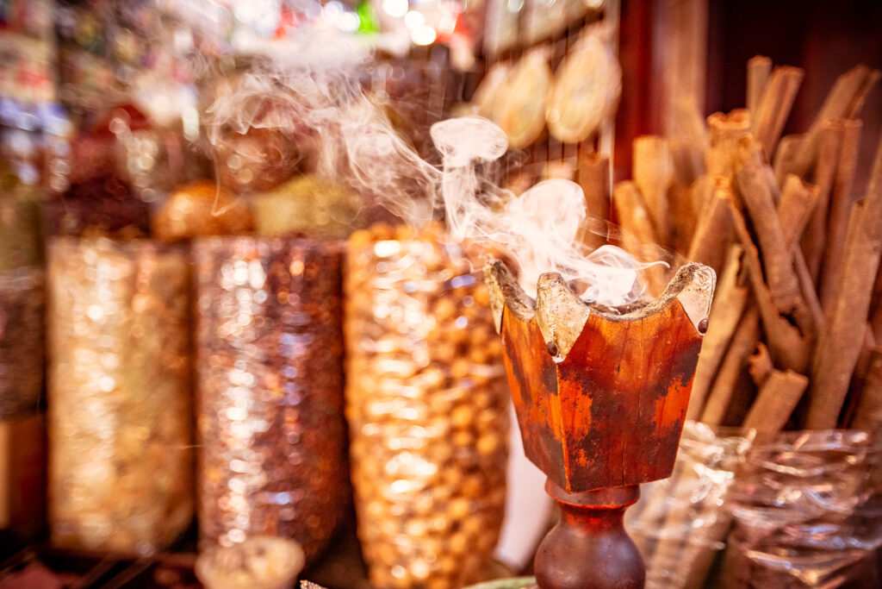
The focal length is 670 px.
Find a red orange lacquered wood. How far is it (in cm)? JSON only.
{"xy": [604, 397], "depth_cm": 37.1}
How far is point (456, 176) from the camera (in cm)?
54.9
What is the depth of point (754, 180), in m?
0.46
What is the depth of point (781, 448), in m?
0.48
